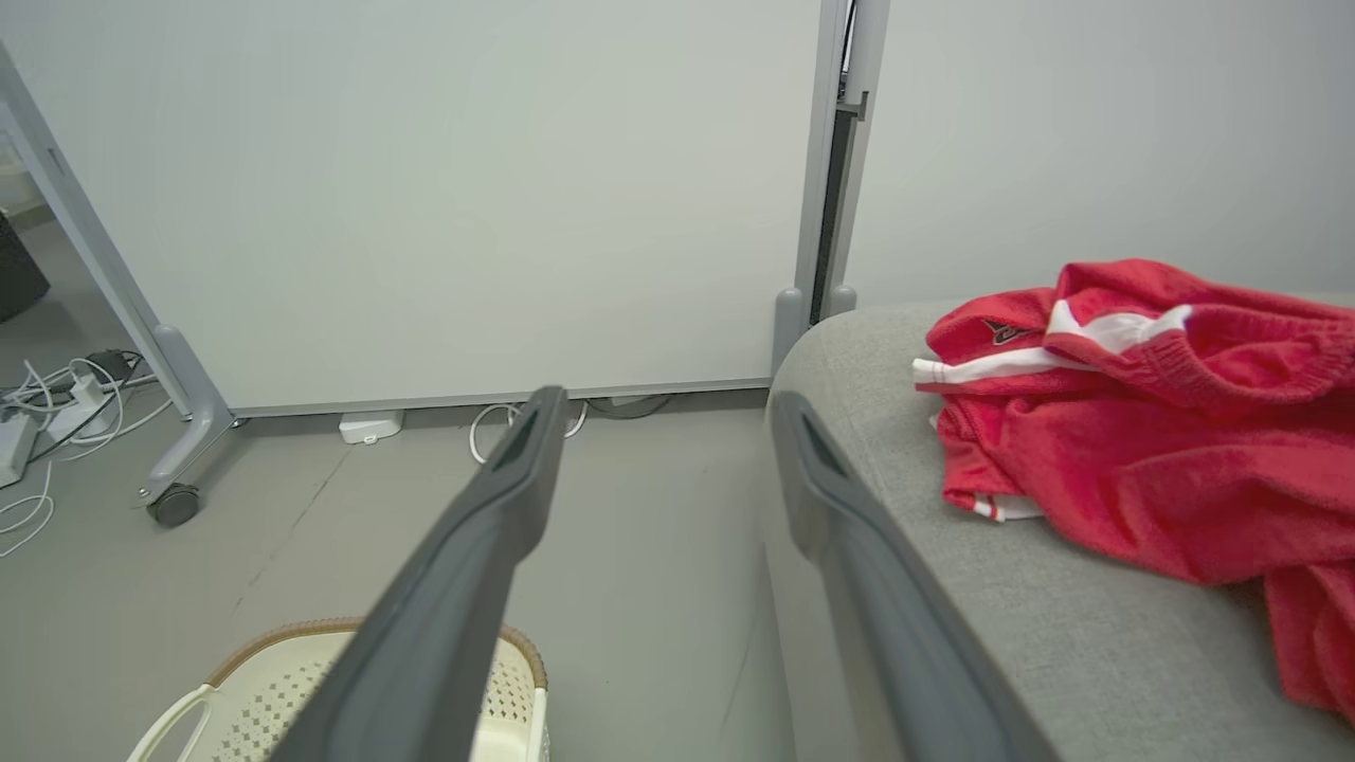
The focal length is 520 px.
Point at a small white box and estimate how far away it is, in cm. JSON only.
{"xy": [364, 427], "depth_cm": 88.6}
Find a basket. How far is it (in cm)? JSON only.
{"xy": [256, 691], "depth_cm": 43.6}
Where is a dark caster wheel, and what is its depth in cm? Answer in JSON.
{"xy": [176, 506], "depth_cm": 74.5}
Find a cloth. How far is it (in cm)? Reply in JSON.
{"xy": [1145, 384], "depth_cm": 21.3}
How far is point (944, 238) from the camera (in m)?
0.726
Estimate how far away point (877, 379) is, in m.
0.394
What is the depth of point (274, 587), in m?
0.661
